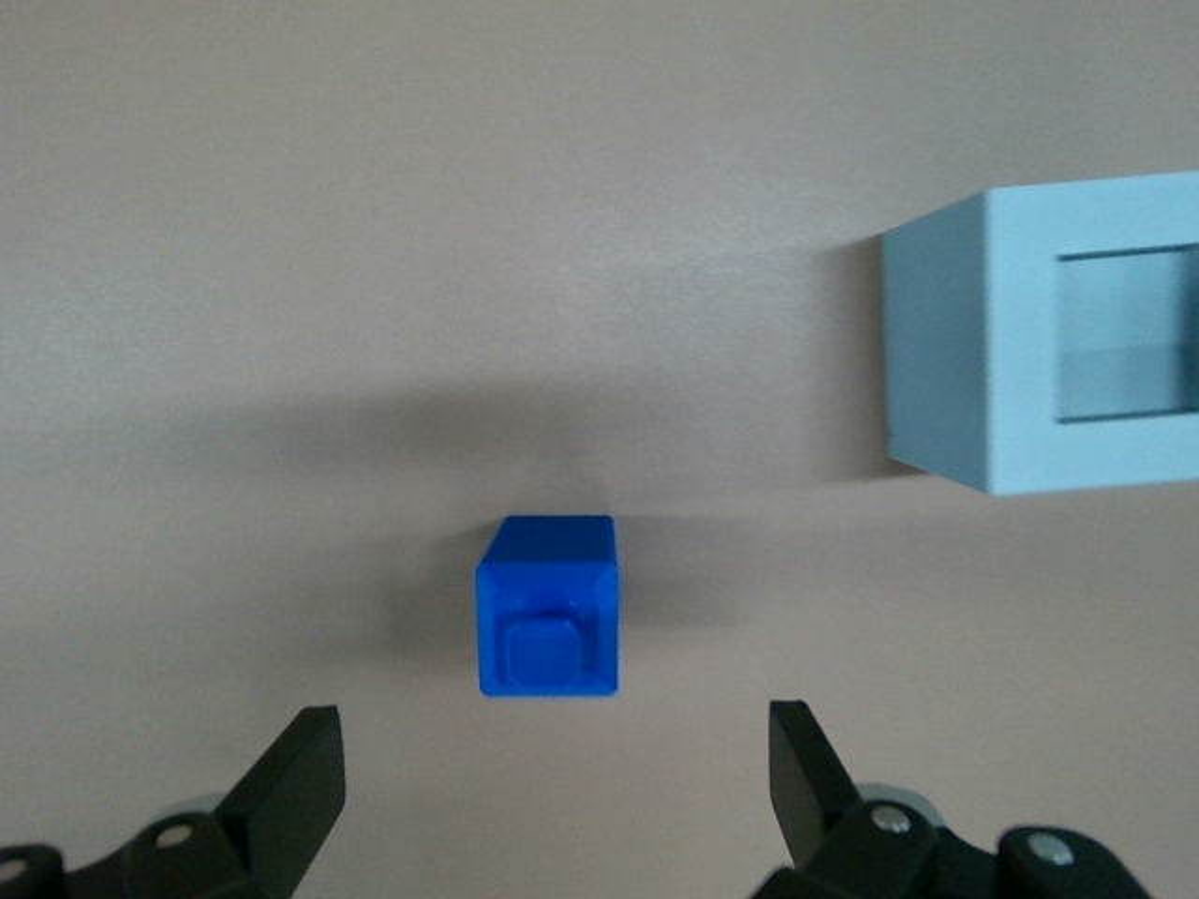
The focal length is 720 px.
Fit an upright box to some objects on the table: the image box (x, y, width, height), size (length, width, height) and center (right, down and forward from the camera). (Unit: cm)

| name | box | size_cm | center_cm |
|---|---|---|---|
| blue cube | [476, 515, 142, 182] | [4.6, 4.4, 7.7] | [-1.6, 5.2, 26.2] |

